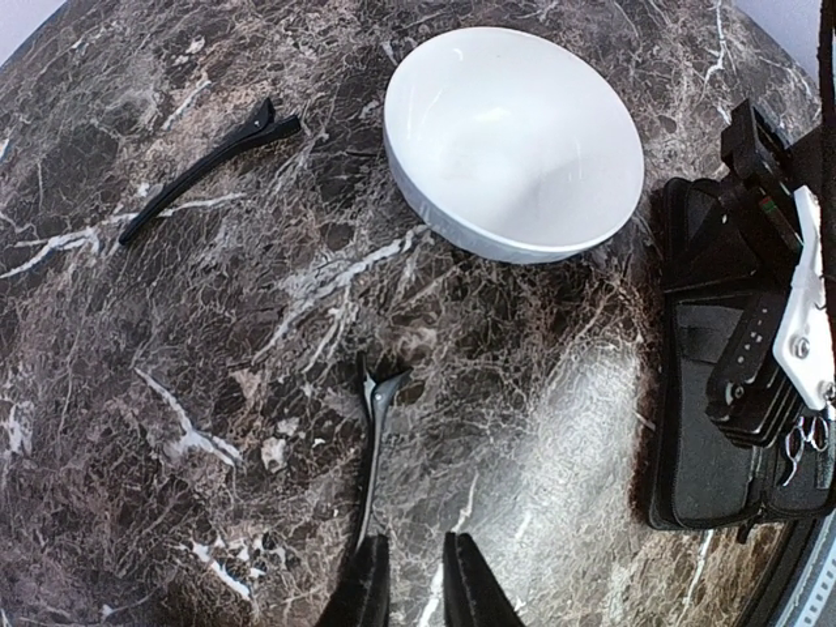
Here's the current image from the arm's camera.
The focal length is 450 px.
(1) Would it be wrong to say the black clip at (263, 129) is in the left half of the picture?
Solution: No.
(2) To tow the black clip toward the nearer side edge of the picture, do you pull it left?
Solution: Yes.
